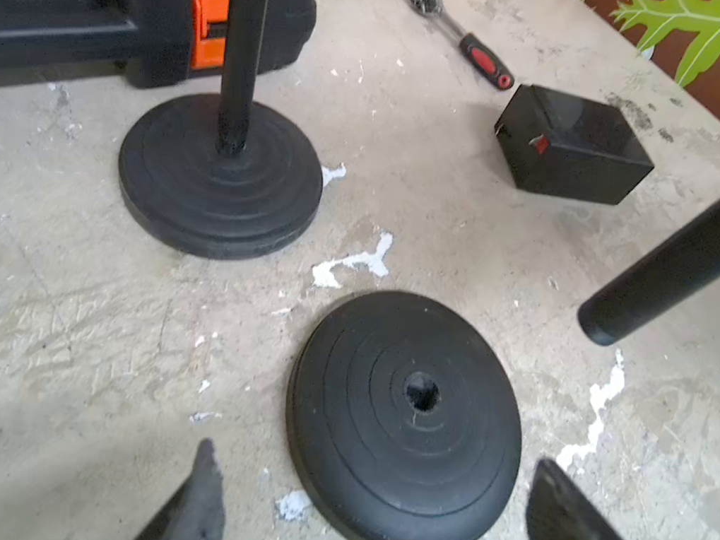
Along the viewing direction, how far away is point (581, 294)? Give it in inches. roughly 12.6 in
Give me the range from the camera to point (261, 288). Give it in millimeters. roughly 252 mm
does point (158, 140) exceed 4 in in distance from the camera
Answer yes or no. yes
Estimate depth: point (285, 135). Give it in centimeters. roughly 28.5 cm
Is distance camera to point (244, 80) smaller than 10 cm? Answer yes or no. no
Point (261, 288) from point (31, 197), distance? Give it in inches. roughly 4.7 in
